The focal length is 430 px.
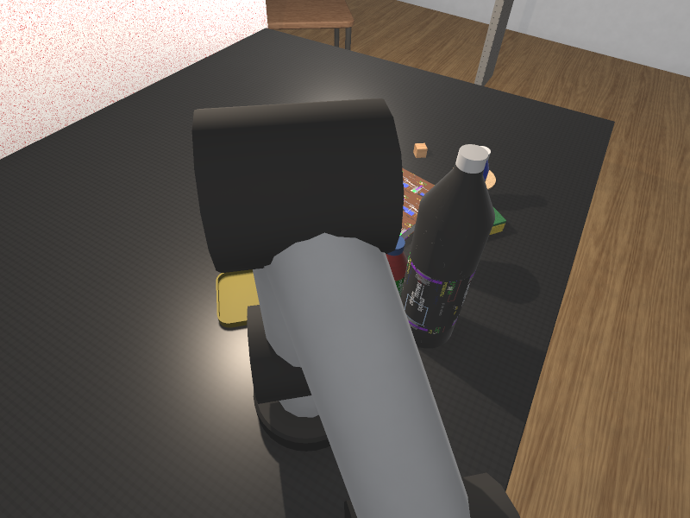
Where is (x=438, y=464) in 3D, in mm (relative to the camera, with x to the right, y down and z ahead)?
(62, 137, 289)

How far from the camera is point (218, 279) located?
714 mm

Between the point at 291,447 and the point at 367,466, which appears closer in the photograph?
the point at 367,466

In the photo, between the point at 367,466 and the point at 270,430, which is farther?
the point at 270,430

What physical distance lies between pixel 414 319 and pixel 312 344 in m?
0.36

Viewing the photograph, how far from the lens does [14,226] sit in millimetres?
795

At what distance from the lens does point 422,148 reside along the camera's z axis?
0.97 m

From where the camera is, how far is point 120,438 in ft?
1.79

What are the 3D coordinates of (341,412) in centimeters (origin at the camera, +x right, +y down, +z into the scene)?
(-0.2, 9.8, 27.8)

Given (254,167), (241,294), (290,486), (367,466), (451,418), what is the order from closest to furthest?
(254,167), (367,466), (290,486), (451,418), (241,294)

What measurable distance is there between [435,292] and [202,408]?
1.124 feet

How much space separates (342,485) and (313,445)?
5.8 cm

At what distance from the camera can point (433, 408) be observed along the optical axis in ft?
0.98

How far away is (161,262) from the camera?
2.450ft

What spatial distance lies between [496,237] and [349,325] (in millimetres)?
623

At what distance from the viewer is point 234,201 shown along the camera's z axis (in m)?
0.24

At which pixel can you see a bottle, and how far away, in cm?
[447, 248], 49.5 cm

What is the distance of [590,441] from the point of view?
1.19 m
